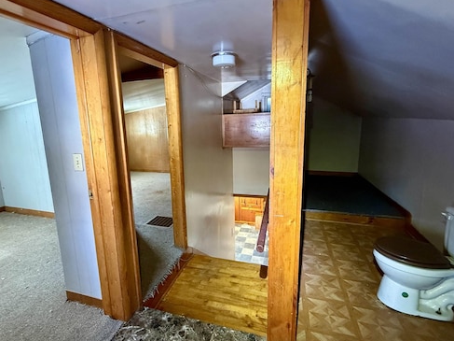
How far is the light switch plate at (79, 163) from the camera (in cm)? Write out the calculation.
Endpoints: (77, 153), (79, 171)
Physical size ~ 12.5 cm
Size in the image = sqrt((79 - 77)**2 + (171 - 153)**2) = 18 px
Focal length ~ 240 px
Distance from the camera = focal length * physical size / size in the image = 240 * 12.5 / 18 = 166.7 cm
